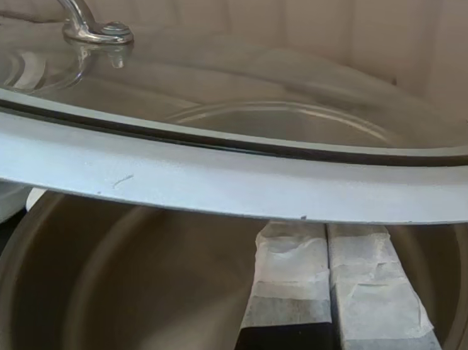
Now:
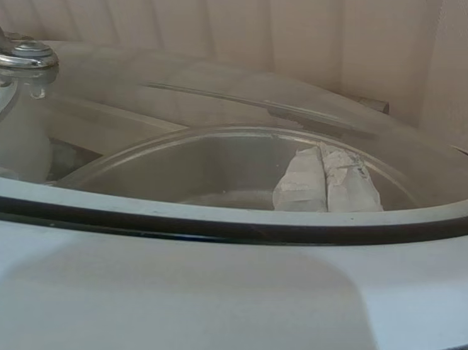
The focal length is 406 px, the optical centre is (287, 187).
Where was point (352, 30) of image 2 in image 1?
[362, 11]
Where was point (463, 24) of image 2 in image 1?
[465, 5]
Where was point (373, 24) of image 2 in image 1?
[382, 6]
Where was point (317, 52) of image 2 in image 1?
[329, 33]
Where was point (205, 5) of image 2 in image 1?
out of view
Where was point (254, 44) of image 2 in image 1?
[269, 27]
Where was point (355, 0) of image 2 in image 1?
out of view
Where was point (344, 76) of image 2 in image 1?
[355, 56]
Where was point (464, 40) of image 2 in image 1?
[466, 19]
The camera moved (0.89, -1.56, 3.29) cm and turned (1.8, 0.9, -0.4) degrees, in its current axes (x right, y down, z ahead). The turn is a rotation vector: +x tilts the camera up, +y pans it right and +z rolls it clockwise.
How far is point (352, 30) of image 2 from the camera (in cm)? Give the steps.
Match in image 1: (362, 11)
Lens distortion: small
With the camera's turn undone = (362, 11) rotated by (-1.8, -0.9, 0.4) degrees = (356, 27)
Shift in x = 356 - 352 = 4 px, too small to triangulate
Depth ~ 35.4 cm
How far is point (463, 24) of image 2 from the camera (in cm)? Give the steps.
Match in image 1: (465, 5)
Lens distortion: small
With the camera's turn undone = (465, 5) rotated by (-1.8, -0.9, 0.4) degrees = (456, 22)
Shift in x = 456 - 463 = -7 px, too small to triangulate
Depth ~ 30.2 cm
